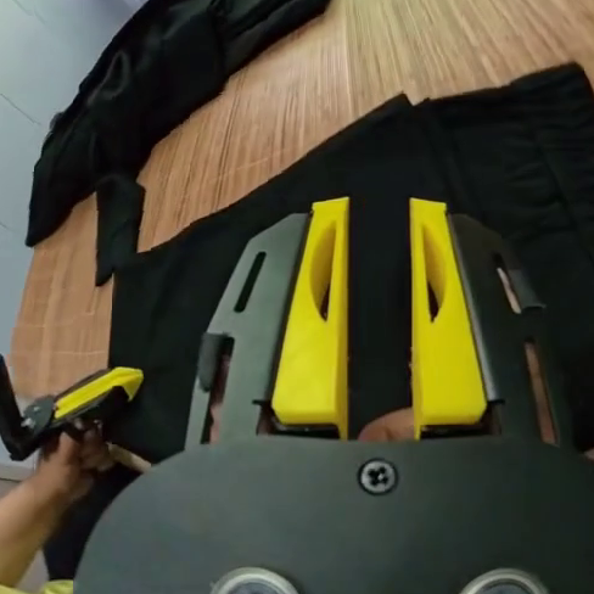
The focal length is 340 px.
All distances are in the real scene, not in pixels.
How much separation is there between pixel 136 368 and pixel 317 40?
60.7 cm

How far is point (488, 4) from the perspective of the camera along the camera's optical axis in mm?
291

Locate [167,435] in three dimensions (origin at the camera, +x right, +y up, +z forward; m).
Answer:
(-0.168, -0.177, 0.412)

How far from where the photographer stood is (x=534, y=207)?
0.670 ft

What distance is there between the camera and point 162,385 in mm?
433

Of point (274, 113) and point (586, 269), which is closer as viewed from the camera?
point (586, 269)

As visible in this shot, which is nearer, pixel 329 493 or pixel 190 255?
pixel 329 493

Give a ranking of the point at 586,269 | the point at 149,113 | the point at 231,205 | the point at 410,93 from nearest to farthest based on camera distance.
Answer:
the point at 586,269 → the point at 410,93 → the point at 231,205 → the point at 149,113

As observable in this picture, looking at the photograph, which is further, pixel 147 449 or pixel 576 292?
pixel 147 449

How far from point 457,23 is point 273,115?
319mm

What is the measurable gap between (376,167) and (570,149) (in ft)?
0.591

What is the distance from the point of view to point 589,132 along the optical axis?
175 mm

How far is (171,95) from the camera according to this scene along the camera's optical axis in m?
0.641

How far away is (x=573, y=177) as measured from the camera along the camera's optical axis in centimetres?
18.5

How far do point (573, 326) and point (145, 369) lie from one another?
49.2 centimetres

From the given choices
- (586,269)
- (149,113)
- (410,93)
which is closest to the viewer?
(586,269)

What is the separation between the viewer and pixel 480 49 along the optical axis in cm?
29.3

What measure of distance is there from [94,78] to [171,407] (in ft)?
2.768

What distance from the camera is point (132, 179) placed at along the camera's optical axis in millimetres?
713

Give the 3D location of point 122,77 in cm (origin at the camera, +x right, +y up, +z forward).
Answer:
(-45.2, 47.7, 65.1)

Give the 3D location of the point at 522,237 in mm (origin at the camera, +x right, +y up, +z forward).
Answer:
(165, 38, 208)

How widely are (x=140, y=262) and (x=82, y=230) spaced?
0.545 metres

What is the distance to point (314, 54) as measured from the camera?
0.477 meters
